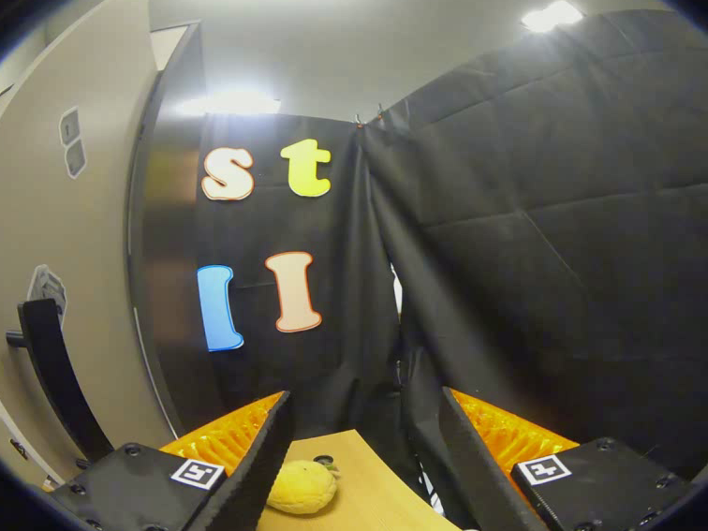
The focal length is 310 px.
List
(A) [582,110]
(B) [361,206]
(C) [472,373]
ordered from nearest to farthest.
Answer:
(A) [582,110]
(C) [472,373]
(B) [361,206]

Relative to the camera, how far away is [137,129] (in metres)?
0.250

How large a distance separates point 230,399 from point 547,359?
36.46 inches

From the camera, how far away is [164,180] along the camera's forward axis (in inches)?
13.25

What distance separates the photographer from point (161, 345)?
0.954 ft

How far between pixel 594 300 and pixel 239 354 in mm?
984

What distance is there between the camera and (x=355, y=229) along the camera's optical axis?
1139 mm

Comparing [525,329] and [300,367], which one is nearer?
[525,329]

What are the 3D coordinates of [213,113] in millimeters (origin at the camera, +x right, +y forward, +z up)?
(-557, 940, 680)

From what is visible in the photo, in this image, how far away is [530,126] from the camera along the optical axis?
1.686ft

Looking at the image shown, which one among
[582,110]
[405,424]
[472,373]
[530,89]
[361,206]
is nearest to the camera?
[582,110]

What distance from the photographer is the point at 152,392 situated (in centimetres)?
26.0

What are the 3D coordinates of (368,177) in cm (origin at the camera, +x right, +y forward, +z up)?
(5.7, 115.9, 40.6)

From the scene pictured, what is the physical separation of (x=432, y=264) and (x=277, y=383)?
691 millimetres

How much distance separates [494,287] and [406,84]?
6.894ft

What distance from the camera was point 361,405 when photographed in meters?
1.043

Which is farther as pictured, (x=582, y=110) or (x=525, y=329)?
(x=525, y=329)

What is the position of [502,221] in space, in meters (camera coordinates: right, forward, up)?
(0.339, 0.616, 0.116)

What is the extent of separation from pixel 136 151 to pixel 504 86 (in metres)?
0.782

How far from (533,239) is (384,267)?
59.4 centimetres

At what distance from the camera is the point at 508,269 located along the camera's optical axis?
60.9 centimetres

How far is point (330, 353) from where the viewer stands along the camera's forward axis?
1063 millimetres

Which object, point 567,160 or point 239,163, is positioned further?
point 239,163
